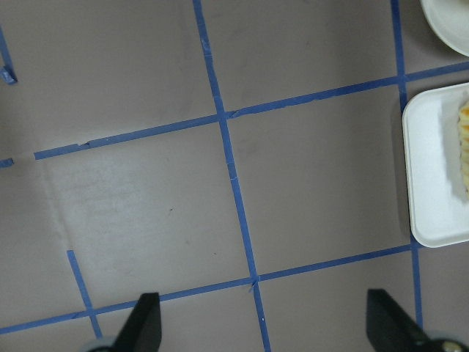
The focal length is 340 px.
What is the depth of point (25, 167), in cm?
44.6
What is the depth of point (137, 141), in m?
0.446
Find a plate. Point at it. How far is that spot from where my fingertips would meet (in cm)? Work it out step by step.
Where the fingertips would meet: at (261, 301), depth ≈ 16.0 cm
Plate: at (438, 202), depth ≈ 48.2 cm
Forward = object depth − fingertip depth = 48.2 − 16.0 = 32.2 cm
Right of the fingertips ≈ 27.4 cm
Down from the fingertips ≈ -2.0 cm
Distance = √(forward² + right² + down²) = √(32.2² + 27.4² + (-2.0)²) = 42.3 cm
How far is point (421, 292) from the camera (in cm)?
51.8
